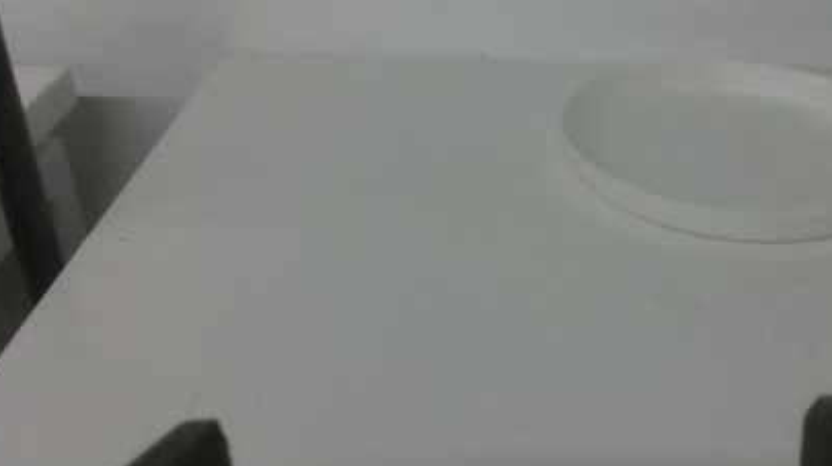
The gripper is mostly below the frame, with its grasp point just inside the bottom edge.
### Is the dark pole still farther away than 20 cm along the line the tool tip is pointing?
Yes

